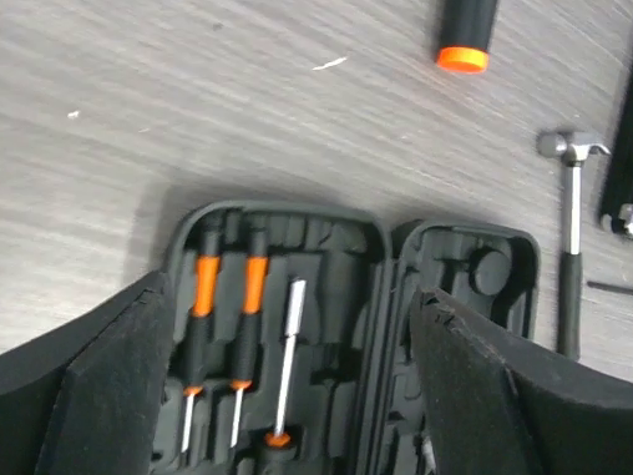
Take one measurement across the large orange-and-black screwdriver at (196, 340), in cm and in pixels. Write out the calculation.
True size ≈ 13.0 cm
Endpoints: (183, 453), (210, 224)
Size in pixels = sqrt((210 - 183)^2 + (453 - 224)^2) = 231 px
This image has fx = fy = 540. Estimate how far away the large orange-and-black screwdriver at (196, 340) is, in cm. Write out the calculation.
Depth = focal length * true size / size in pixels = 540 * 13.0 / 231 = 30.4 cm
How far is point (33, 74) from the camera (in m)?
0.27
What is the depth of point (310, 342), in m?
0.34
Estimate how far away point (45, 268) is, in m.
0.28
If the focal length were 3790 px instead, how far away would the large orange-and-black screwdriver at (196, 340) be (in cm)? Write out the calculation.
Depth = focal length * true size / size in pixels = 3790 * 13.0 / 231 = 213.3 cm
